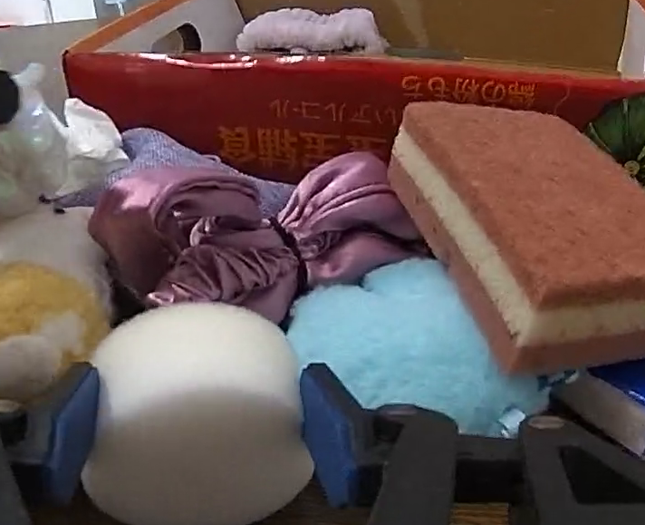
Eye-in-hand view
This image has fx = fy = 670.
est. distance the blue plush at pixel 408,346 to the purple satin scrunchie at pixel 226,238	7.5 centimeters
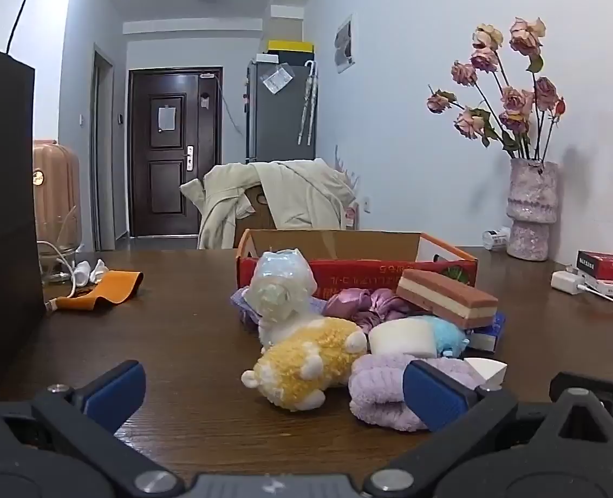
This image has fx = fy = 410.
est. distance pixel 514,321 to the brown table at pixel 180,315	44.3 centimeters
